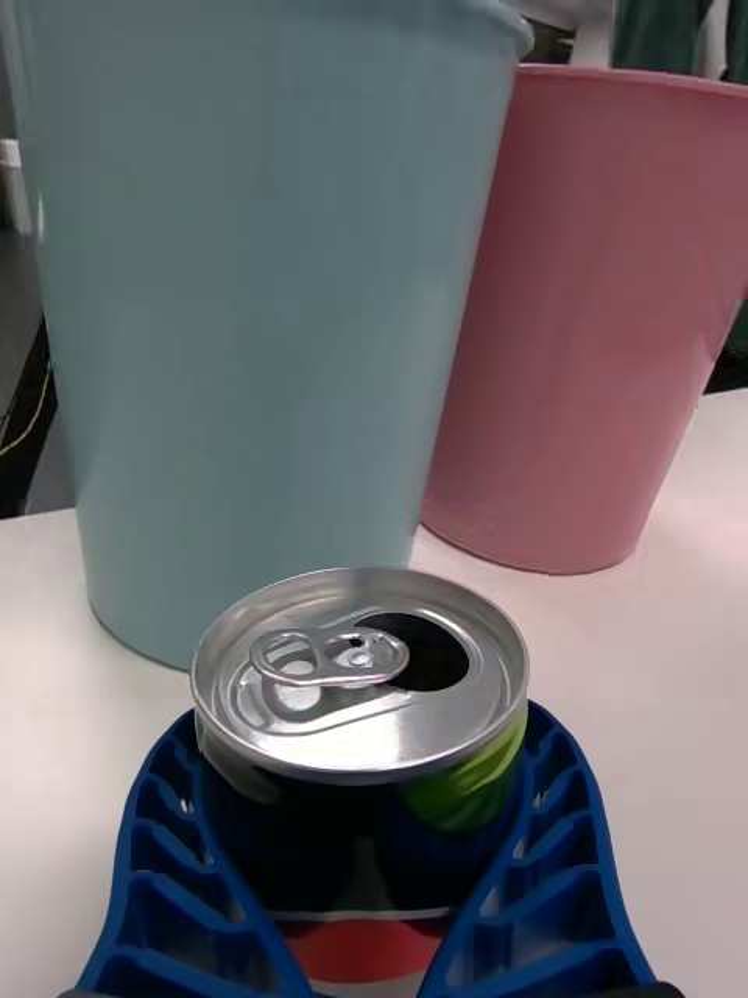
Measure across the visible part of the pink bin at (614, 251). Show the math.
Physical size ≈ 22.1 cm
Opposite edges: (547, 572), (655, 73)
Size in pixels = √((655 − 547)² + (572 − 73)²) = 511 px
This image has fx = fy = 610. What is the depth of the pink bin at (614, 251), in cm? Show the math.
Depth = focal length × physical size / size in pixels = 610 × 22.1 / 511 = 26.4 cm
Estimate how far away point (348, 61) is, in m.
0.140
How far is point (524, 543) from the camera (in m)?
0.323
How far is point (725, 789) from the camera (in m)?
0.222
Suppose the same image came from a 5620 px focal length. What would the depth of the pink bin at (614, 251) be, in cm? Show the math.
Depth = focal length × physical size / size in pixels = 5620 × 22.1 / 511 = 243.1 cm
